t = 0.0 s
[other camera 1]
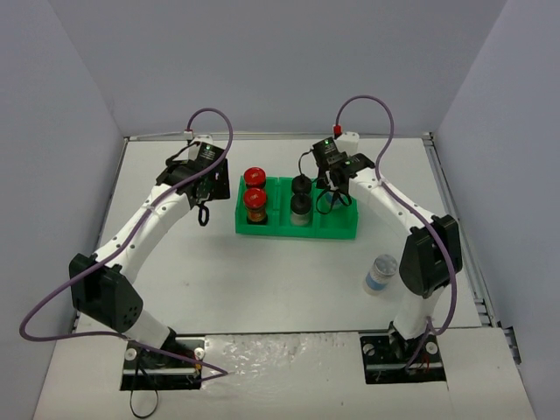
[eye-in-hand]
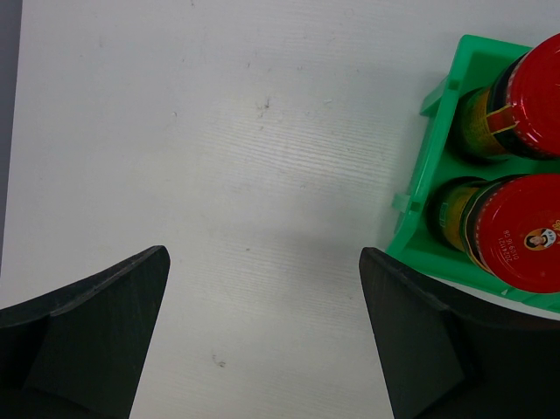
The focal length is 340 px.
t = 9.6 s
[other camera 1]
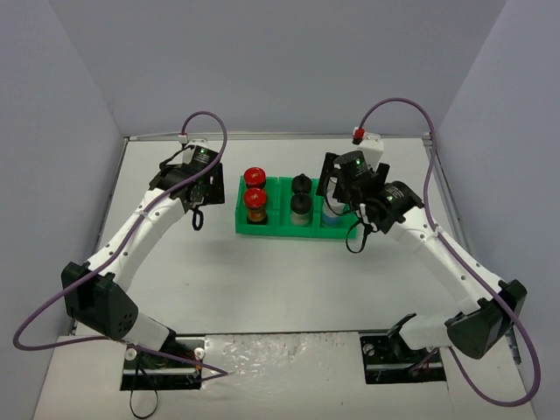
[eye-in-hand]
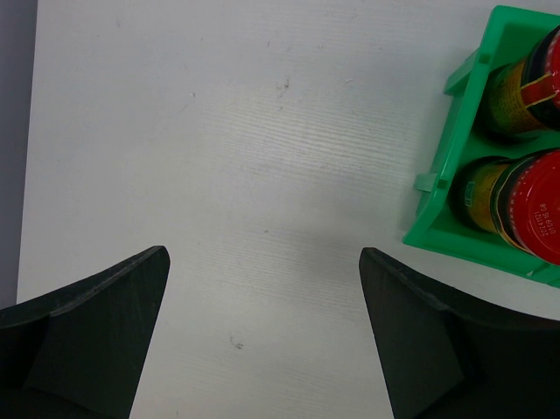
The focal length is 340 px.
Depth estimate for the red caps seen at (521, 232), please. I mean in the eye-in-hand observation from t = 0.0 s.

Approximately 18.2 cm

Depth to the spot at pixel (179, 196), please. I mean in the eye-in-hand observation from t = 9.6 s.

Approximately 36.4 cm

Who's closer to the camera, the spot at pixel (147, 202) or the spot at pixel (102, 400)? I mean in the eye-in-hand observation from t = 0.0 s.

The spot at pixel (102, 400)

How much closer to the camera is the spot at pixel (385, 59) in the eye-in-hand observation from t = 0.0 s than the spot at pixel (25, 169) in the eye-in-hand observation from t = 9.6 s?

8.8 cm

